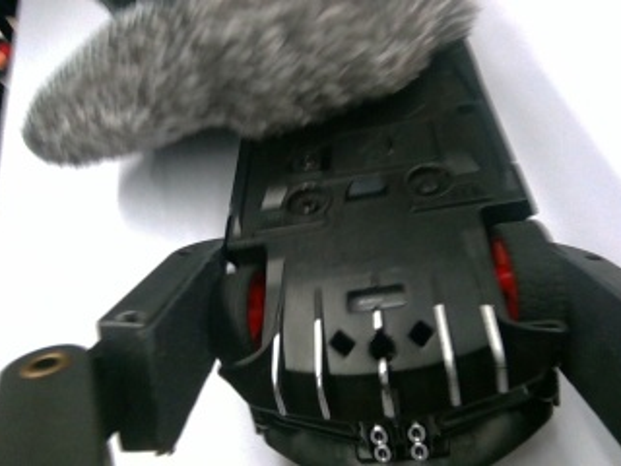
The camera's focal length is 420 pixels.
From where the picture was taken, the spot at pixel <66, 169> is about 180mm away.
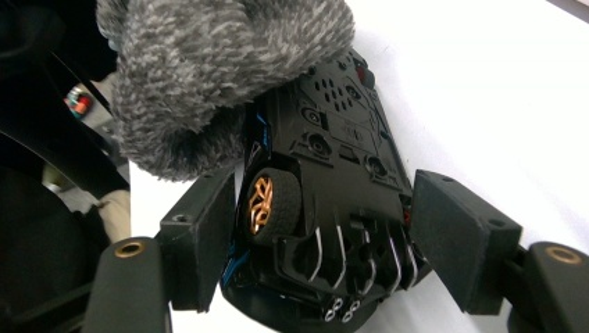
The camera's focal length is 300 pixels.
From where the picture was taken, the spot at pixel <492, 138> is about 144mm away.
